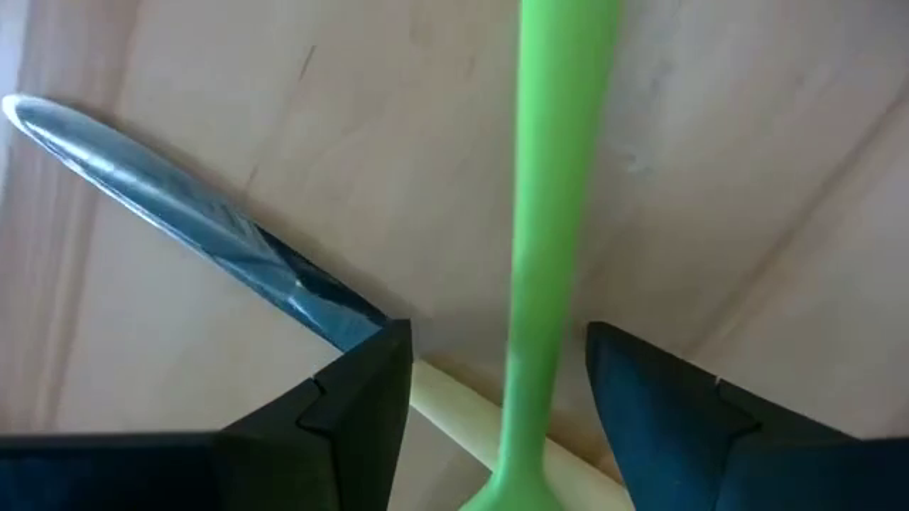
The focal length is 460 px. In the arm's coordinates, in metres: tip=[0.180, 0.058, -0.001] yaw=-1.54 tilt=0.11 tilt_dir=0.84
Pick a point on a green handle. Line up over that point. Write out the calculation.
Green handle: pixel (557, 213)
Spot straight below the gripper: (500, 339)
Offset right in the image ≈ 0.011 m
Offset up in the image ≈ 0.032 m
Image right, in the arm's axes = (cos(yaw), sin(yaw)) = (cos(-1.54), sin(-1.54)) = (0.031, -1.000)
Image up, in the arm's axes = (-sin(yaw), cos(yaw)) = (1.000, 0.031)
Move = offset right × image right + offset up × image up = 0.011 × (0.031, -1.000) + 0.032 × (1.000, 0.031) = (0.032, -0.010) m
Goal = tip + move = (0.180, 0.058) + (0.032, -0.010) = (0.212, 0.048) m
Distance to move = √(0.032² + (-0.010)²) = 0.034 m
Lined up already (within 0.02 m)? 0.034 ≥ 0.02, so no
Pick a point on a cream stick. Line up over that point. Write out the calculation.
Cream stick: pixel (452, 402)
Spot straight below the gripper: (500, 339)
Offset right in the image ≈ -0.012 m
Offset up in the image ≈ -0.018 m
Image right, in the arm's axes = (cos(yaw), sin(yaw)) = (cos(-1.54), sin(-1.54)) = (0.031, -1.000)
Image up, in the arm's axes = (-sin(yaw), cos(yaw)) = (1.000, 0.031)
Move = offset right × image right + offset up × image up = -0.012 × (0.031, -1.000) + (-0.018) × (1.000, 0.031) = (-0.018, 0.011) m
Goal = tip + move = (0.180, 0.058) + (-0.018, 0.011) = (0.162, 0.069) m
Distance to move = √((-0.018)² + 0.011²) = 0.021 m
Lined up already (within 0.02 m)? 0.021 ≥ 0.02, so no
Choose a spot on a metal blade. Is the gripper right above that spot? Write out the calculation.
Metal blade: pixel (172, 200)
Spot straight below the gripper: (500, 339)
Offset right in the image ≈ -0.076 m
Offset up in the image ≈ 0.033 m
Image right, in the arm's axes = (cos(yaw), sin(yaw)) = (cos(-1.54), sin(-1.54)) = (0.031, -1.000)
Image up, in the arm's axes = (-sin(yaw), cos(yaw)) = (1.000, 0.031)
Move = offset right × image right + offset up × image up = -0.076 × (0.031, -1.000) + 0.033 × (1.000, 0.031) = (0.031, 0.077) m
Goal = tip + move = (0.180, 0.058) + (0.031, 0.077) = (0.211, 0.135) m
Distance to move = √(0.031² + 0.077²) = 0.083 m
Lined up (within 0.02 m)? 0.083 ≥ 0.02, so no
